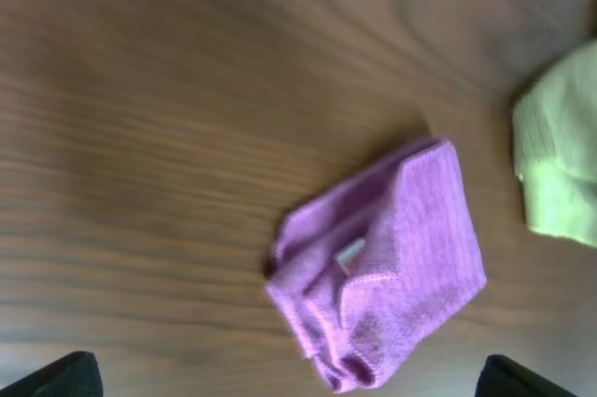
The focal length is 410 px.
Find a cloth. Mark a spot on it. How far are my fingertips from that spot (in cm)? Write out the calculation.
Where the fingertips would meet: pixel (281, 374), depth ~ 9.5 cm
Cloth: pixel (362, 299), depth ~ 25.8 cm
Forward = object depth - fingertip depth = 25.8 - 9.5 = 16.3 cm
Right of the fingertips ~ 4.9 cm
Down from the fingertips ~ 1.1 cm
Total distance = sqrt(forward**2 + right**2 + down**2) = sqrt(16.3**2 + 4.9**2 + 1.1**2) = 17.1 cm
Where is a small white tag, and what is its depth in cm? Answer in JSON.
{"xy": [346, 258], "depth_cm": 25.7}
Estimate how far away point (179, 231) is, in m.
0.228
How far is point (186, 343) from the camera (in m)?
0.233
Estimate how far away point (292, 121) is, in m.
0.259
